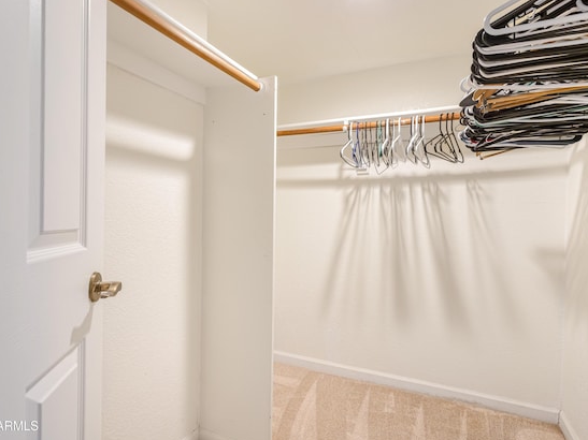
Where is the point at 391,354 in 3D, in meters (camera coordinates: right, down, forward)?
(0.69, 0.95, 2.13)

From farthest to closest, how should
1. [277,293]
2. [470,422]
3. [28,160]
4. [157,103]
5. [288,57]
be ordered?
[277,293], [288,57], [470,422], [157,103], [28,160]

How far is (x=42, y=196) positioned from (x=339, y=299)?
2.00 metres

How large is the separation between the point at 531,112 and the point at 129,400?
1918 mm

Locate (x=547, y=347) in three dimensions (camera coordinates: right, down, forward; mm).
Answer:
(1502, 752, 1754)

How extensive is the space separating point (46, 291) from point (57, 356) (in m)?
0.14

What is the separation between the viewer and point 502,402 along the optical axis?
1837 millimetres

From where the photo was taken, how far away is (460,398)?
76.3 inches

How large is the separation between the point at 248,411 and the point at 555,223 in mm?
1997

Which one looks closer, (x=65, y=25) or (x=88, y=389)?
(x=65, y=25)

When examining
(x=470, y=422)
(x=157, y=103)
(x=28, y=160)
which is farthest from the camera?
(x=470, y=422)

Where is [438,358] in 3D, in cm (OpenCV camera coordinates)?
(96, 93, 201)

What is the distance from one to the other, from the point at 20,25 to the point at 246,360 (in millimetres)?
1454

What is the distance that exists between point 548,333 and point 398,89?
5.95 ft

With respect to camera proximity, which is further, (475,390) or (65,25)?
(475,390)

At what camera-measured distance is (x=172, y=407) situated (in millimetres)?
1505

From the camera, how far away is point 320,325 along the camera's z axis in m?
2.35

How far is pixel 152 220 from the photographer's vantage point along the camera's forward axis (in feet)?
4.52

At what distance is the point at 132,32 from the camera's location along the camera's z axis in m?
1.08

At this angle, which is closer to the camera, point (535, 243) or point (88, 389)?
point (88, 389)

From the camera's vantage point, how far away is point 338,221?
2.29 meters

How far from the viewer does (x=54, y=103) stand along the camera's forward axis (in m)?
0.60

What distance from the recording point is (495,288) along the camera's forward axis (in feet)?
6.16
